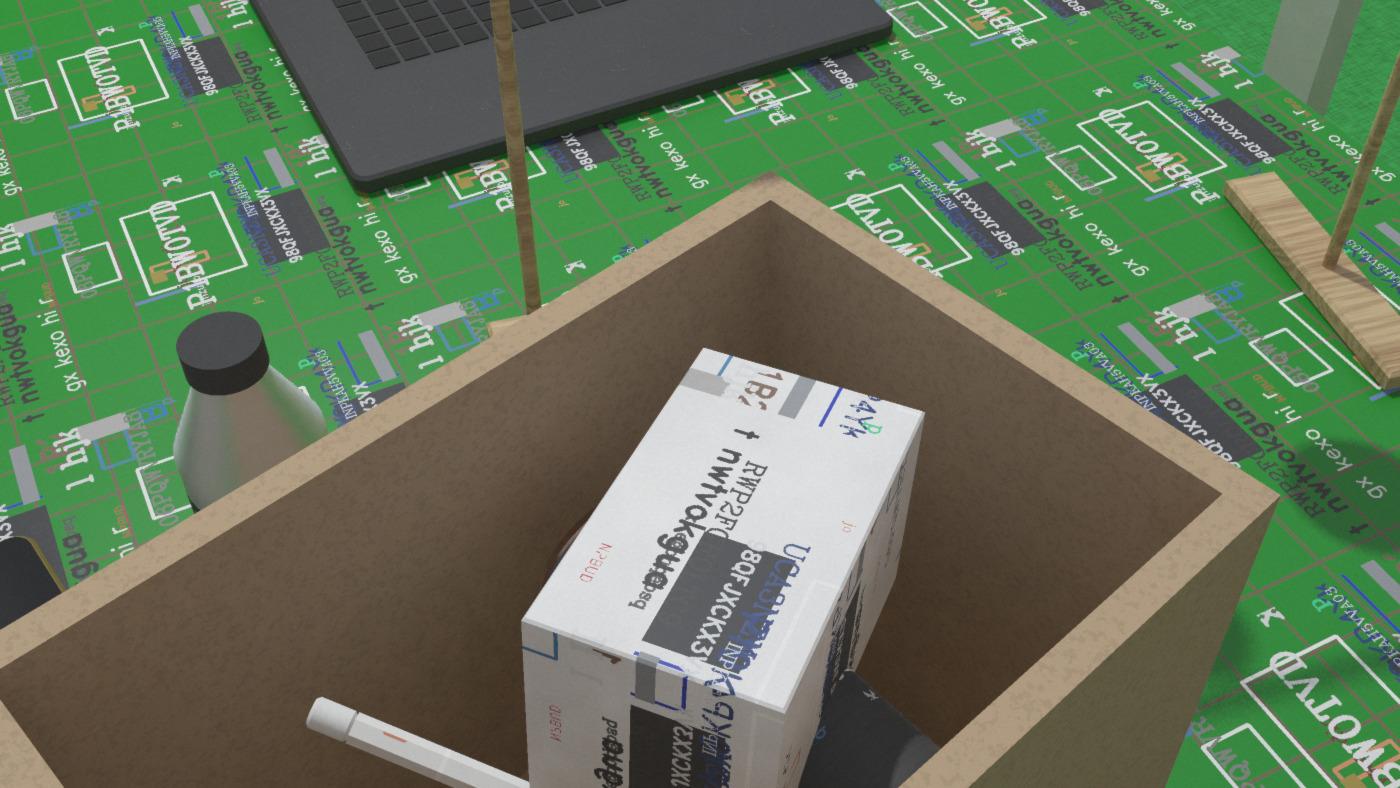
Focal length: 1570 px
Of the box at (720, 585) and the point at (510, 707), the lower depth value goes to the box at (720, 585).
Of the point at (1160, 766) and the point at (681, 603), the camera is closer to the point at (681, 603).
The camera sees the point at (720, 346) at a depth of 55 centimetres.
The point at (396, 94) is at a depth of 93 centimetres.
